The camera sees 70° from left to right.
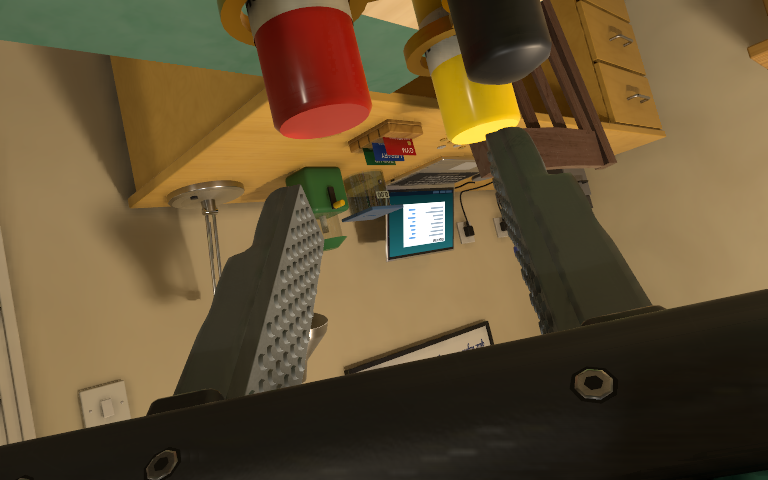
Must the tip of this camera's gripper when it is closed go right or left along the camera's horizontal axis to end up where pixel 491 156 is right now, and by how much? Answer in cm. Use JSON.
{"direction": "right", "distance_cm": 2.2}

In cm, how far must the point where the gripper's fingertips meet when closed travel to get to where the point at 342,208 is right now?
112.8

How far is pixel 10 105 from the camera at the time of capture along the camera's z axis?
1.13 meters

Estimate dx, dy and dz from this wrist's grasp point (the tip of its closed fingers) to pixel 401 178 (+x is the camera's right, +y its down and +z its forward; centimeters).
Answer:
(4.5, -16.0, 139.8)

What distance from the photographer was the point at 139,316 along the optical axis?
3.953ft

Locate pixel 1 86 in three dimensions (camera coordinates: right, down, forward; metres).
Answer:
(-0.784, -0.315, 1.126)

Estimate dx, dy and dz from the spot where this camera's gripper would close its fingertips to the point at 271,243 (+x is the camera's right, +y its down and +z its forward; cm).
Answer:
(-3.1, 1.5, -2.4)

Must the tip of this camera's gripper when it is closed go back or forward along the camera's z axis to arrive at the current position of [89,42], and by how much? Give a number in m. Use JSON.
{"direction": "forward", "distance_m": 0.373}

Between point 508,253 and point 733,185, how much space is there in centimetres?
86.0

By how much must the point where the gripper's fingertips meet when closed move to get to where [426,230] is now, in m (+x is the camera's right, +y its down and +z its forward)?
(0.130, -0.016, 1.587)

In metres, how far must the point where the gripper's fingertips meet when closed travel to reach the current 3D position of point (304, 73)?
0.04

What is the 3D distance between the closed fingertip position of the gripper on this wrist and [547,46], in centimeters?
6.6

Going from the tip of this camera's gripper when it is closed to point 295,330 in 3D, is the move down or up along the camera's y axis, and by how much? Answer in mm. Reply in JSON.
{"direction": "down", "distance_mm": 33}

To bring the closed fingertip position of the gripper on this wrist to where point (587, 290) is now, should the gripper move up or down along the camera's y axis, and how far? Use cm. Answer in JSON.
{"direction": "down", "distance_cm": 2.2}

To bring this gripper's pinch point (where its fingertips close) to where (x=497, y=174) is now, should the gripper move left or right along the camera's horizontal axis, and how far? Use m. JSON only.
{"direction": "right", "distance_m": 0.022}

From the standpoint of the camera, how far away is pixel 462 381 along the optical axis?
0.206 ft

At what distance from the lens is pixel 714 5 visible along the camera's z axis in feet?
6.69

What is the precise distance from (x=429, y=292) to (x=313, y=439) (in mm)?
1828

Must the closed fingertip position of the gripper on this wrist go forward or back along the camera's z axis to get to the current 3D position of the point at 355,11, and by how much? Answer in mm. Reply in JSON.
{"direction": "forward", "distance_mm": 35}

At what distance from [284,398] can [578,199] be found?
0.225 feet
